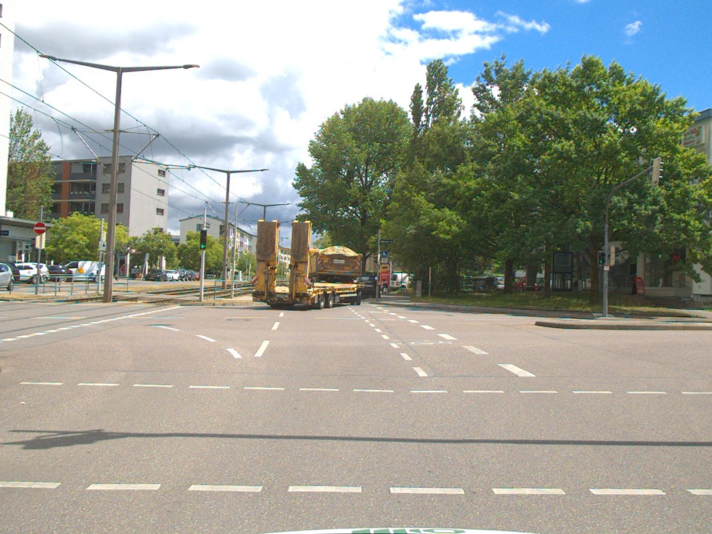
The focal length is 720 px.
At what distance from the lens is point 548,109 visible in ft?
116

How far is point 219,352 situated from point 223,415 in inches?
218

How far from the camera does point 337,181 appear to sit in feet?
262

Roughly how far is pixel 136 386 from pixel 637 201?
2808cm

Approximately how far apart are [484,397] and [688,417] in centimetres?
228

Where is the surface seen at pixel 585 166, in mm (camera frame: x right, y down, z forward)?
(11919, -4968, 37035)

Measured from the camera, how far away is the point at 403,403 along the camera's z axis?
8228 mm

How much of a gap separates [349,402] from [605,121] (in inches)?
1163

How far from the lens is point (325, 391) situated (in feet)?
29.0

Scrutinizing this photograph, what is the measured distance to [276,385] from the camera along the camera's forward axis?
9459 mm

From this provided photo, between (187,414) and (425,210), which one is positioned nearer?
(187,414)

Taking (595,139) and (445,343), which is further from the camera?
(595,139)

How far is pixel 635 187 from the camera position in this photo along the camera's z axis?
3253 centimetres

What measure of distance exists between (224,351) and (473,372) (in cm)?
476

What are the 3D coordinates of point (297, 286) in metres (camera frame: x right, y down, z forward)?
(-2.36, 0.76, 29.10)

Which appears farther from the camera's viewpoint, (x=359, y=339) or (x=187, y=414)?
(x=359, y=339)

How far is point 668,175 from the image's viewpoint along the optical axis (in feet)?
111

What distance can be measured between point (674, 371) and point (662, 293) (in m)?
35.4

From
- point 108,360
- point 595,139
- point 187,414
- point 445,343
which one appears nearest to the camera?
point 187,414

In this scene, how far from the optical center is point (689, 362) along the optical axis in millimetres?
12180

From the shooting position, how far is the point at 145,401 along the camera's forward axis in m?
8.09

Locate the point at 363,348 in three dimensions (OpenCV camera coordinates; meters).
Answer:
(0.14, 1.52, 14.05)

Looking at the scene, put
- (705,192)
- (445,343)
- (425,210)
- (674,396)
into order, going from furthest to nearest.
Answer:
1. (425,210)
2. (705,192)
3. (445,343)
4. (674,396)
